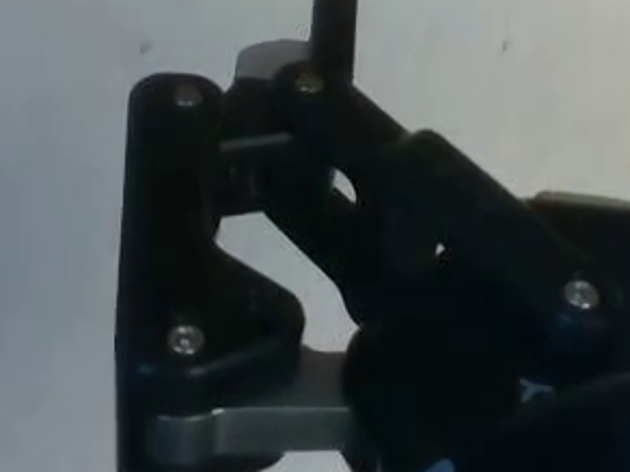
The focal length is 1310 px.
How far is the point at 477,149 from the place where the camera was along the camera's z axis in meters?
0.44

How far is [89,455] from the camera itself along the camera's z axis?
500mm

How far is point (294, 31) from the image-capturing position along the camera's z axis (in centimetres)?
42.3

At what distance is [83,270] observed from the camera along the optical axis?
0.46 m

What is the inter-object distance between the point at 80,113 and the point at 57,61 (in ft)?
0.06

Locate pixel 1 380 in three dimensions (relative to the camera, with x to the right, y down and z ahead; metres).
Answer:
(-0.113, 0.052, 0.484)

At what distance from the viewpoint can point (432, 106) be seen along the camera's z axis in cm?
43.6

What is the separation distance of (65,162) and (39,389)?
0.301ft

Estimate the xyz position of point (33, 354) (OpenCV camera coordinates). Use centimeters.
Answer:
(-10.1, 4.2, 47.9)

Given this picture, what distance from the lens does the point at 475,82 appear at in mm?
432

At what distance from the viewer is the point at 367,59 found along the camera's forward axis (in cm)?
42.8

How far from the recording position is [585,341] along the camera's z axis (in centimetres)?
13.4

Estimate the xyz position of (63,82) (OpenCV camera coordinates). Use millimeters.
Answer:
(-81, -50, 431)

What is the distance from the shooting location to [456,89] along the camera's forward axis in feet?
1.42

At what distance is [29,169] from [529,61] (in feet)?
0.56
